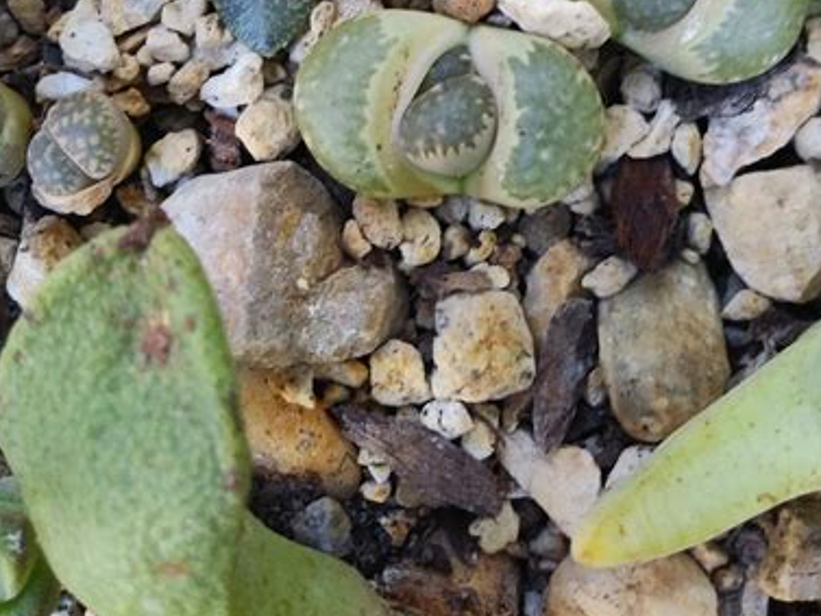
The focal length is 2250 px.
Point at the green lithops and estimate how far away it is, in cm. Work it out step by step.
Position in the image: (447, 109)
Edges: (297, 88), (602, 131)
Span in pixels = √((602 − 297)² + (131 − 88)²) = 308 px
Real span ≈ 2.8 cm
Distance from the camera = focal length × real span / span in pixels = 2250 × 2.8 / 308 = 20.5 cm
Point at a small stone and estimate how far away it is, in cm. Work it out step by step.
Position in the image: (663, 351)
Edges: (647, 440), (678, 262)
Span in pixels = √((678 − 647)² + (440 − 262)²) = 181 px
Real span ≈ 1.7 cm
Distance from the camera = focal length × real span / span in pixels = 2250 × 1.7 / 181 = 21.1 cm
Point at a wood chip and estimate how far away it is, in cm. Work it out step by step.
Position in the image: (425, 462)
Edges: (336, 410), (501, 506)
Span in pixels = √((501 − 336)² + (506 − 410)²) = 191 px
Real span ≈ 1.8 cm
Distance from the camera = focal length × real span / span in pixels = 2250 × 1.8 / 191 = 21.2 cm
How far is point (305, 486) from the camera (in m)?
0.210
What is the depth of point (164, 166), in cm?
21.9
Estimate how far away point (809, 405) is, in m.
0.192
